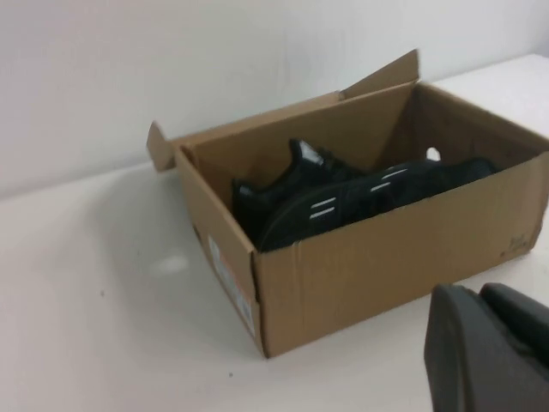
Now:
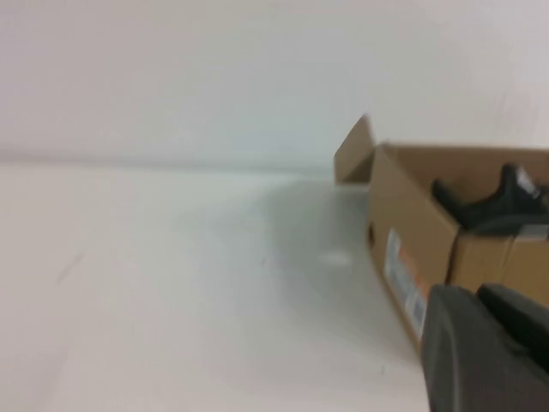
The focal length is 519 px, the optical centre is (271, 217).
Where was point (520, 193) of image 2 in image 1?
[308, 164]
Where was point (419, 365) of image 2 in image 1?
[261, 355]
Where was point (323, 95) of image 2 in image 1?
[114, 86]
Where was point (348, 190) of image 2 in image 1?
[171, 175]
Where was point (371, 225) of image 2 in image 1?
[194, 225]
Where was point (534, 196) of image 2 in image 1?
[320, 164]
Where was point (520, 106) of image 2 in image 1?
[303, 44]
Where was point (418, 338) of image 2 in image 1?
[254, 333]
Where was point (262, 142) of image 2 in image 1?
[68, 148]
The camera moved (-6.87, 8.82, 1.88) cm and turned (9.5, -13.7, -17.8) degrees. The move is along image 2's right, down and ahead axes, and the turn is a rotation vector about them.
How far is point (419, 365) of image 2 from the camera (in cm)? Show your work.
In image 1: (261, 355)
Lens distortion: small
Corrected for the turn = (261, 355) rotated by (-9.5, 13.7, 17.8) degrees = (329, 463)
Shift in y = 463 − 365 = 98 px
Pixels from centre = 463 − 217 = 246 px
Depth = (focal length × move down − pixels from centre × move ahead) ÷ shift = (519 × 8.82 − 246 × 1.88) ÷ 98 = (4577.58 − 462.48) ÷ 98 = 4115.1 ÷ 98 = 42.0 cm
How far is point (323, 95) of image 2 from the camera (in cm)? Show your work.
In image 1: (114, 86)
Lens distortion: small
Corrected for the turn = (114, 86) rotated by (-9.5, 13.7, 17.8) degrees = (275, 156)
Shift in y = 156 − 95 = 61 px
Pixels from centre = 156 − 217 = -61 px
Depth = (focal length × move down − pixels from centre × move ahead) ÷ shift = (519 × 8.82 − (-61) × 1.88) ÷ 61 = (4577.58 − (-114.68)) ÷ 61 = 4692.26 ÷ 61 = 76.9 cm
